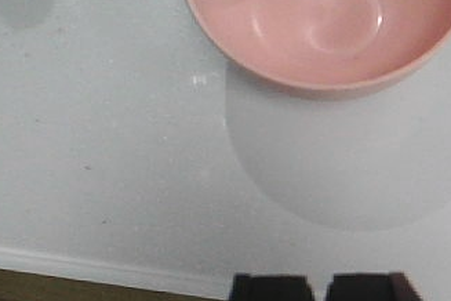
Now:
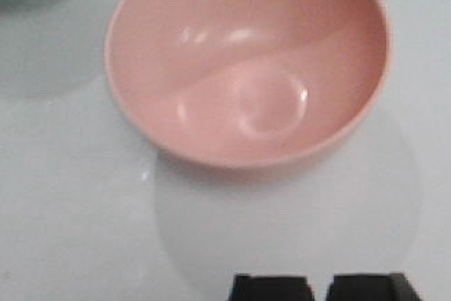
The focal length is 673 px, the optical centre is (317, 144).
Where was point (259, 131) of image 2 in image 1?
[332, 46]
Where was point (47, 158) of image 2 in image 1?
[121, 59]
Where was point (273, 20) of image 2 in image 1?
out of view
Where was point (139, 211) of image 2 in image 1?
[212, 118]
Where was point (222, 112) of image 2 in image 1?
[294, 22]
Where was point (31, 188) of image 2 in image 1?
[107, 88]
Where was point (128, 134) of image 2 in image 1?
[200, 39]
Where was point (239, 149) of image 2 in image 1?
[310, 62]
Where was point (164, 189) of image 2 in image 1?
[236, 98]
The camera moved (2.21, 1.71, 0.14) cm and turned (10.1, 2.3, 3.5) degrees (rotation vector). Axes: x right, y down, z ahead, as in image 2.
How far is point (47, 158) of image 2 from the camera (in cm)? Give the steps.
Same point in image 1: (121, 59)
Lens distortion: small
Without the rotation = (121, 59) rotated by (-10.1, -2.3, -3.5) degrees = (91, 191)
Disparity in x = 91 - 47 = 44 px
Pixels from centre = 91 - 317 = -226 px
Depth = (focal length × move right - pixels from centre × move ahead) / disparity = (673 × 2.21 - (-226) × 0.14) / 44 = (1487.33 - (-31.64)) / 44 = 1518.97 / 44 = 34.5 cm
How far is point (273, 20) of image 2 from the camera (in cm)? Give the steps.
Same point in image 1: out of view, so can't triangulate
Depth ≈ 37.8 cm
